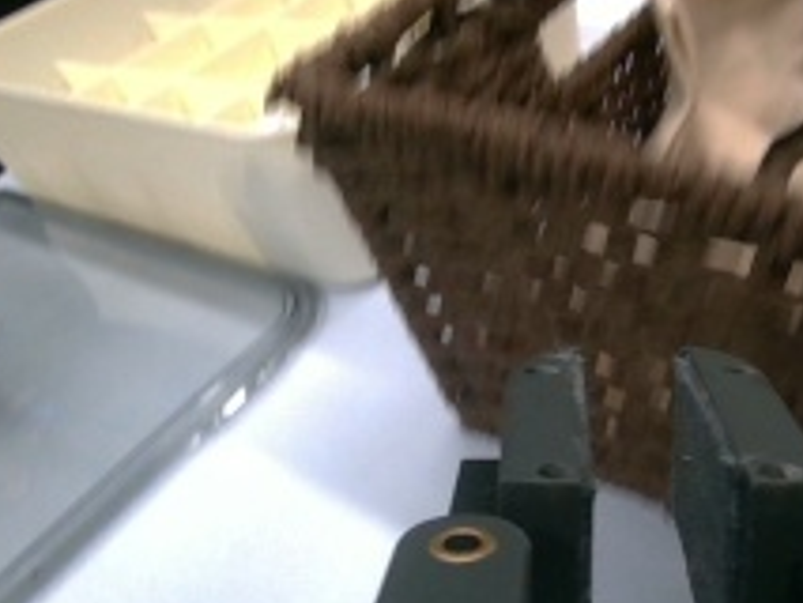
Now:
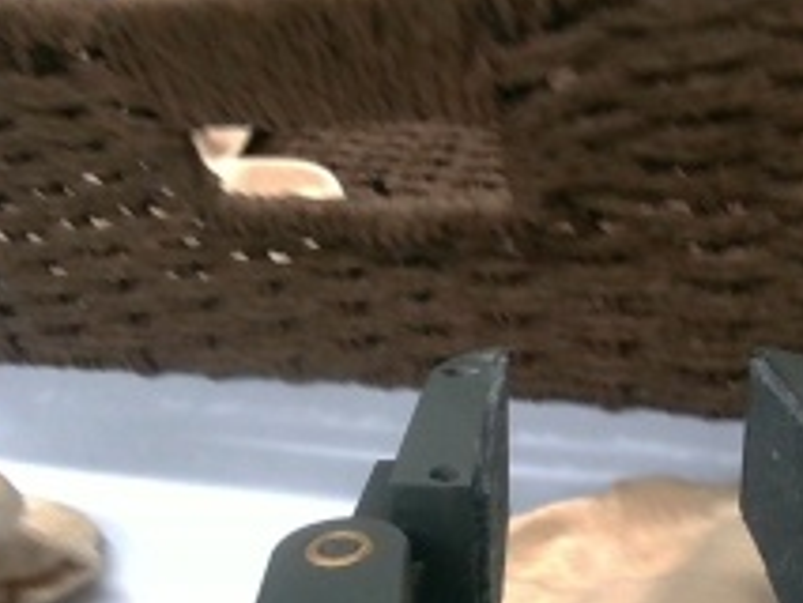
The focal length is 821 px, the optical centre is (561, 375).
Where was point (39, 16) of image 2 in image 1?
out of view
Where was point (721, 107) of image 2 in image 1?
out of view
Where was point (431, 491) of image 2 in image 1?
on the gripper
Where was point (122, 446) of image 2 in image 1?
out of view
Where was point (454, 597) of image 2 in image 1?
on the gripper
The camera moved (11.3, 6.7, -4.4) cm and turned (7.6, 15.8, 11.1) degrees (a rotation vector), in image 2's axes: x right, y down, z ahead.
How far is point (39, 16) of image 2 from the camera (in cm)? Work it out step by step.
In image 1: out of view, so can't triangulate
Depth by eye ≈ 17.1 cm
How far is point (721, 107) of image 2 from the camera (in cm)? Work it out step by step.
In image 1: out of view, so can't triangulate
Depth by eye ≈ 15.1 cm
